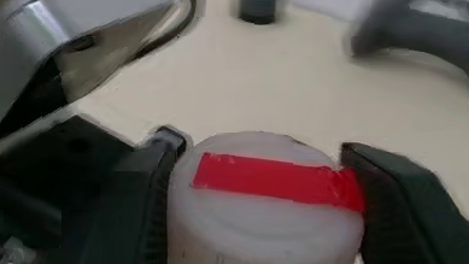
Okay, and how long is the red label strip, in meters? 0.031
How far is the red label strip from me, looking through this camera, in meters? 0.088
